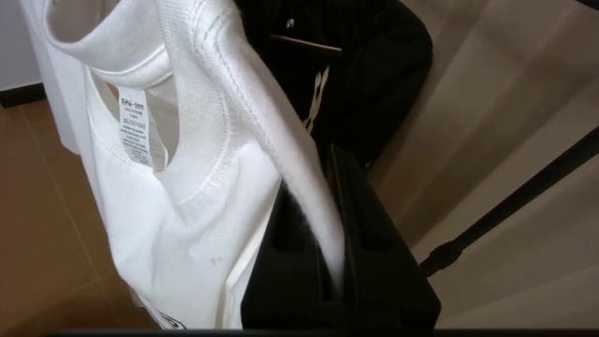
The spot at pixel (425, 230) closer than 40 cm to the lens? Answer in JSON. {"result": false}
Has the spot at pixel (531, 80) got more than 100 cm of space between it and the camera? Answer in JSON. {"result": false}
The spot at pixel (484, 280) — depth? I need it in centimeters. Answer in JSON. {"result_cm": 81.7}
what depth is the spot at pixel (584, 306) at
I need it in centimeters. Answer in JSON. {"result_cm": 63.5}
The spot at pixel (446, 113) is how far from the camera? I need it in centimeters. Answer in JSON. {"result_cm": 70.5}
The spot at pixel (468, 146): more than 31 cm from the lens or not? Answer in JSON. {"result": true}
